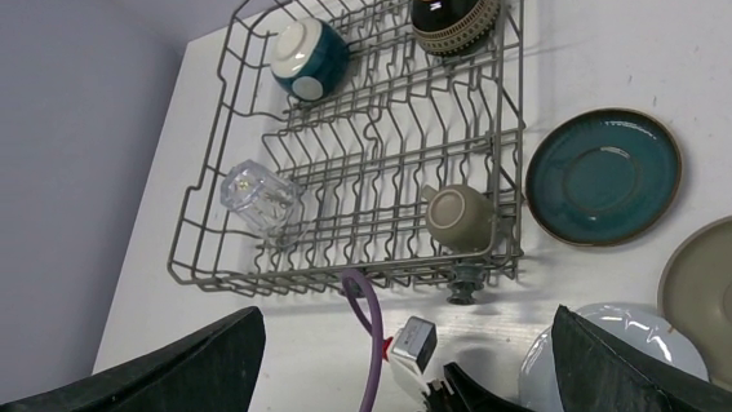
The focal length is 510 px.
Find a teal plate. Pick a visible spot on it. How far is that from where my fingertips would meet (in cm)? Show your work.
Where the fingertips would meet: at (405, 322), depth ~ 14.9 cm
Teal plate: at (603, 175), depth ~ 47.9 cm
Forward = object depth - fingertip depth = 47.9 - 14.9 = 33.0 cm
Right of the fingertips ~ 17.6 cm
Down from the fingertips ~ -9.9 cm
Distance = sqrt(forward**2 + right**2 + down**2) = sqrt(33.0**2 + 17.6**2 + (-9.9)**2) = 38.7 cm
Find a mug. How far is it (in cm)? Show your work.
Position in the image: (460, 213)
Edge pixels: (426, 218), (492, 218)
Size in pixels = 492 - 426 = 66 px
Actual size ~ 6.4 cm
Distance = focal length * actual size / size in pixels = 510 * 6.4 / 66 = 49.5 cm
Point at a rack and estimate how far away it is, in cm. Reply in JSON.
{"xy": [415, 119], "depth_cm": 60.0}
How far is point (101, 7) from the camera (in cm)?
89.3
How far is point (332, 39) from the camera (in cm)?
68.4
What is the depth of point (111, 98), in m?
0.901
